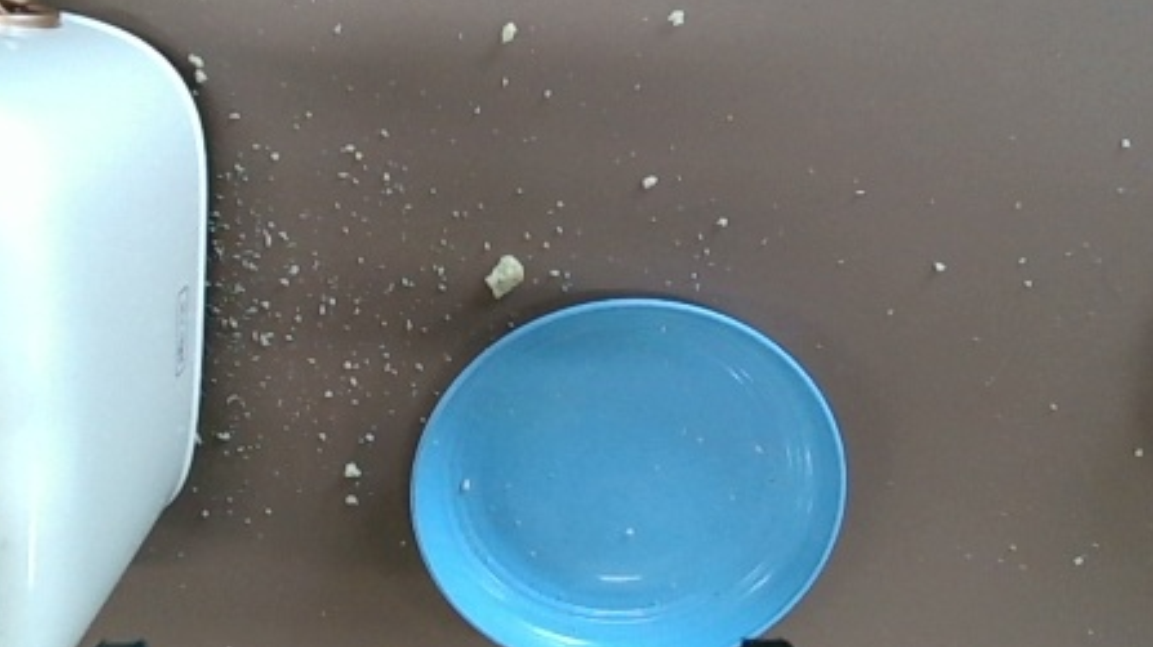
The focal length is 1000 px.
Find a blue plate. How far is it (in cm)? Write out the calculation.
Pixel: (633, 467)
Edges: (413, 488), (844, 488)
Size in the image = 844 - 413 = 431 px
Physical size ≈ 19.8 cm
Distance = focal length × physical size / size in the image = 1000 × 19.8 / 431 = 45.9 cm
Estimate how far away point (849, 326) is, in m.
0.453
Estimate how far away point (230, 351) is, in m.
0.456
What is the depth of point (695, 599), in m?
0.491
